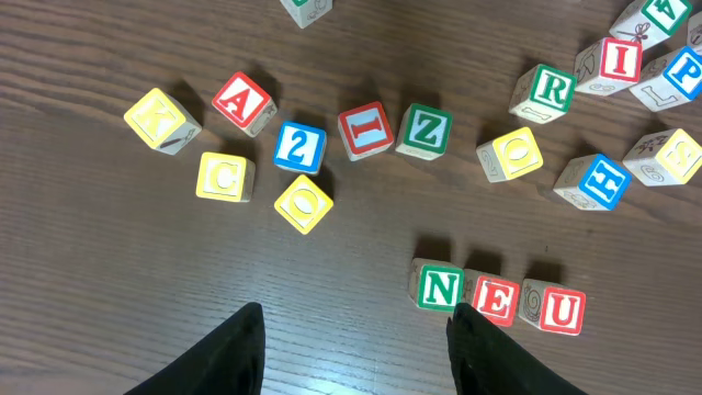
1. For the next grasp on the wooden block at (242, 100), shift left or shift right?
Left.
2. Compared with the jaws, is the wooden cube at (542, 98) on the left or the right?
Right.
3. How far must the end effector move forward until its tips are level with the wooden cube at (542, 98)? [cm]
18.4 cm.
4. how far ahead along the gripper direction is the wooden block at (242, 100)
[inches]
6.7 in.
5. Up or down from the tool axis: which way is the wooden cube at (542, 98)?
Up.
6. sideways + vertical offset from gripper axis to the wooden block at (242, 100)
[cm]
7.3 cm to the left, 2.7 cm up.
